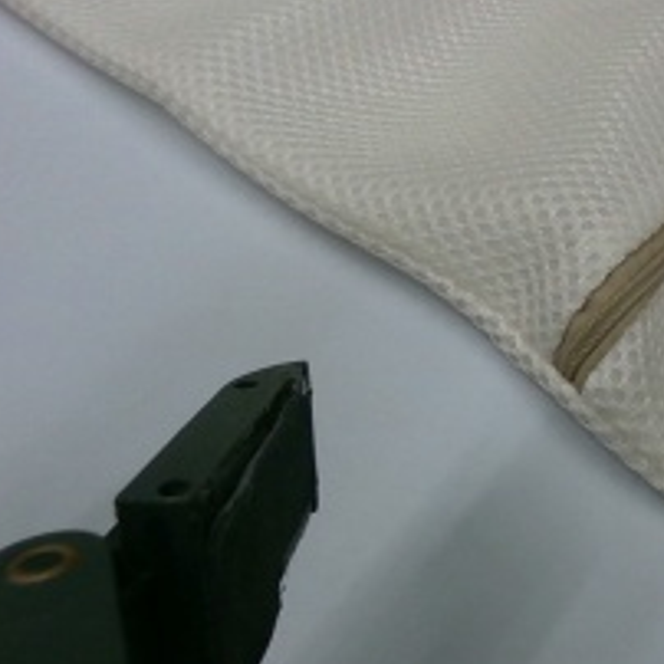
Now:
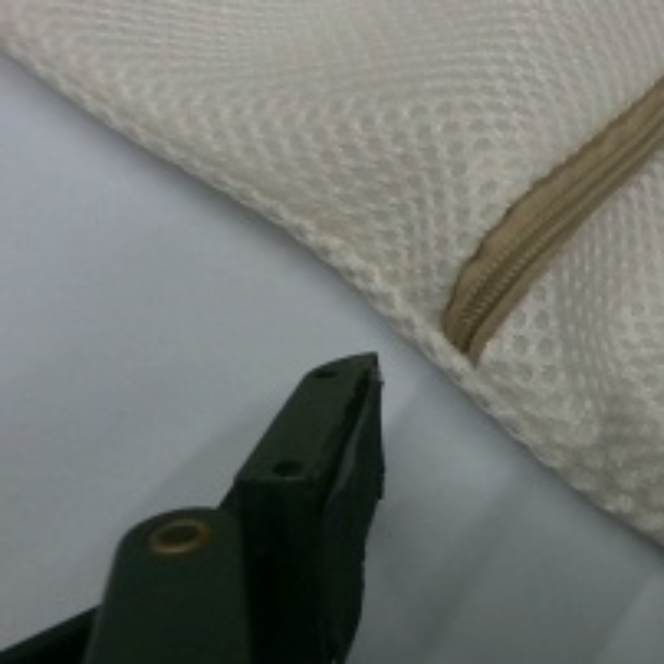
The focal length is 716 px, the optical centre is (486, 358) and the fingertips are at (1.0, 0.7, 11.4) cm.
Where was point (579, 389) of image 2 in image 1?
[659, 410]
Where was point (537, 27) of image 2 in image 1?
[624, 135]
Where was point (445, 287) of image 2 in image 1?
[558, 332]
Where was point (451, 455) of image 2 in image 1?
[555, 460]
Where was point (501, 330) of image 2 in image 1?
[601, 364]
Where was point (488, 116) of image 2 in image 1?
[590, 204]
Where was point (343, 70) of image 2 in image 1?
[477, 167]
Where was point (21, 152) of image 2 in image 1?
[220, 219]
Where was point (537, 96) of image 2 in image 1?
[626, 189]
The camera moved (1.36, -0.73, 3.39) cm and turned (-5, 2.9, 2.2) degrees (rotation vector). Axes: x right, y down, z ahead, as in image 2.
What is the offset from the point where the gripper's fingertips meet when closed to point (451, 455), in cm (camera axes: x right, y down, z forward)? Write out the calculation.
Same point in image 1: (555, 460)
Lens distortion: small
Corrected for the turn = (555, 460) rotated by (5, -2.9, -2.2) degrees = (521, 395)
Disparity in x = 521 - 451 = 70 px
Pixels from centre = 521 - 486 = 35 px
Depth = (focal length × move right - pixels from centre × move ahead) / disparity = (716 × 1.36 - 35 × 3.39) / 70 = (973.76 - 118.65) / 70 = 855.11 / 70 = 12.2 cm
Right of the camera = (x - centre x) × depth / focal length = (451 - 486) × 12.2 / 716 = -0.6 cm
Down from the camera = (y - centre y) × depth / focal length = (455 - 358) × 12.2 / 716 = 1.7 cm
Offset = (right, down, depth) - fingertips = (-0.6, 1.7, 12.2) - (1.0, 0.7, 11.4) = (-1.6, 1.0, 0.8) cm
Is that point where the fingertips would close? maybe
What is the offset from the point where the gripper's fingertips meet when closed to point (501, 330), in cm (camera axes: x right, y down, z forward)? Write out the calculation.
Same point in image 1: (601, 364)
Lens distortion: small
Corrected for the turn = (601, 364) rotated by (5, -2.9, -2.2) degrees = (563, 298)
Disparity in x = 563 - 501 = 62 px
Pixels from centre = 563 - 486 = 77 px
Depth = (focal length × move right - pixels from centre × move ahead) / disparity = (716 × 1.36 - 77 × 3.39) / 62 = (973.76 - 261.03) / 62 = 712.73 / 62 = 11.5 cm
Right of the camera = (x - centre x) × depth / focal length = (501 - 486) × 11.5 / 716 = 0.2 cm
Down from the camera = (y - centre y) × depth / focal length = (330 - 358) × 11.5 / 716 = -0.4 cm
Offset = (right, down, depth) - fingertips = (0.2, -0.4, 11.5) - (1.0, 0.7, 11.4) = (-0.8, -1.1, 0.1) cm
Is that point where the fingertips would close? maybe
